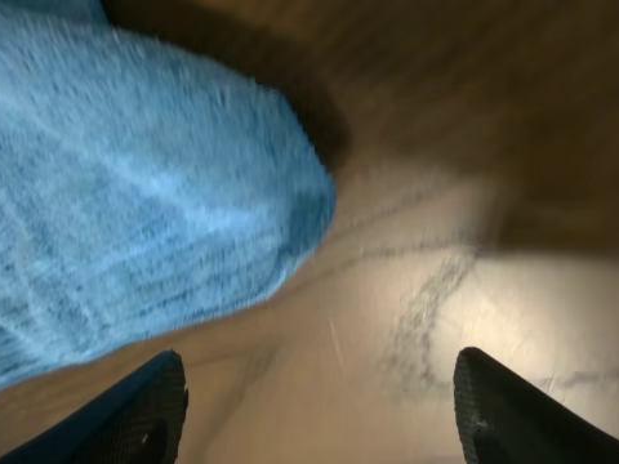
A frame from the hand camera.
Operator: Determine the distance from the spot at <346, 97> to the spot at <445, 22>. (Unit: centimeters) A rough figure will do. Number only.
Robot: 3
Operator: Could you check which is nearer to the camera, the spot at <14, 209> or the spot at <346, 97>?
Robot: spot at <346, 97>
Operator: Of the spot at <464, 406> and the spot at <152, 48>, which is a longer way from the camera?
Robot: spot at <152, 48>
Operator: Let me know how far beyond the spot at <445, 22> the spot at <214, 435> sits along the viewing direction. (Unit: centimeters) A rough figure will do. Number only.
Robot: 10
